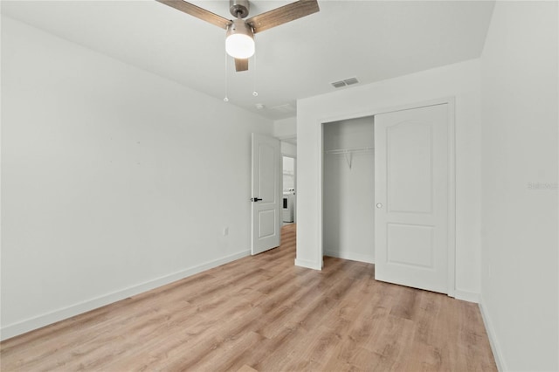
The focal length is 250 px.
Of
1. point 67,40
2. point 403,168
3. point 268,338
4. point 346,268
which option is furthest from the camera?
point 346,268

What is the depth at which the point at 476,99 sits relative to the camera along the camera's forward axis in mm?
2637

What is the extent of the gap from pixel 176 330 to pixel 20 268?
1.41 metres

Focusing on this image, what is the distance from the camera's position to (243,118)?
4.41m

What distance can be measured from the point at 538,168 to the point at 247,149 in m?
3.83

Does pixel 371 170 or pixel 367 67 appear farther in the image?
pixel 371 170

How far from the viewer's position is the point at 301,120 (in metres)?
3.88

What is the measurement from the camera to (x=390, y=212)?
10.4 feet

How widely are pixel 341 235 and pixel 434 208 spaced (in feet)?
5.42

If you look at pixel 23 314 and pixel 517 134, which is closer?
pixel 517 134

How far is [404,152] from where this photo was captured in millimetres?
3064

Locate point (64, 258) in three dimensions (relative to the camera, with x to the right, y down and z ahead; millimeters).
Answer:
(-2026, 686, 2328)

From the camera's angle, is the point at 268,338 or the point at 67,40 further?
the point at 67,40

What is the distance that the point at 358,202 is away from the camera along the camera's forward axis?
13.4ft

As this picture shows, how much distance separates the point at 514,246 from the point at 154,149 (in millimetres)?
3435

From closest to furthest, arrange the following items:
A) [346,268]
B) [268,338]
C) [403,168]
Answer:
[268,338], [403,168], [346,268]

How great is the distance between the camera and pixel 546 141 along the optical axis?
103 centimetres

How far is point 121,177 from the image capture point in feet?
9.07

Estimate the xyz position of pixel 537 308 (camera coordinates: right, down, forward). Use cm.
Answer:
(113, 54, 108)

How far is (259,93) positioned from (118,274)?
2927mm

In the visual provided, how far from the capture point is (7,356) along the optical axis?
1798 mm

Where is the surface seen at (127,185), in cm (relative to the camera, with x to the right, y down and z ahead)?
(-172, 0, 281)

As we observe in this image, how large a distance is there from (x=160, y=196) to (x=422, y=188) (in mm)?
3218
